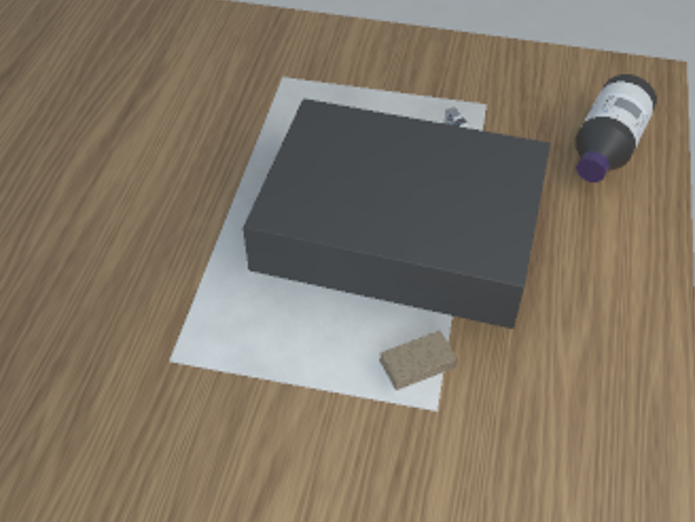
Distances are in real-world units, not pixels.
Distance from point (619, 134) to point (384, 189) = 25.8 centimeters
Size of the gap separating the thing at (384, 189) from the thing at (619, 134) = 3.3 centimeters
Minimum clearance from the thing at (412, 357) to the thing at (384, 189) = 2.9 centimeters
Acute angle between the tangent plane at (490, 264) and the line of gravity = 90 degrees
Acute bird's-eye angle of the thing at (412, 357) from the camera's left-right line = 24 degrees
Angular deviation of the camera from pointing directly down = 39 degrees
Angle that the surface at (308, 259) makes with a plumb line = 0 degrees
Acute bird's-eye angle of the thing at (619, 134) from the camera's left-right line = 61 degrees
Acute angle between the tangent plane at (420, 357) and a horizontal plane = 1 degree
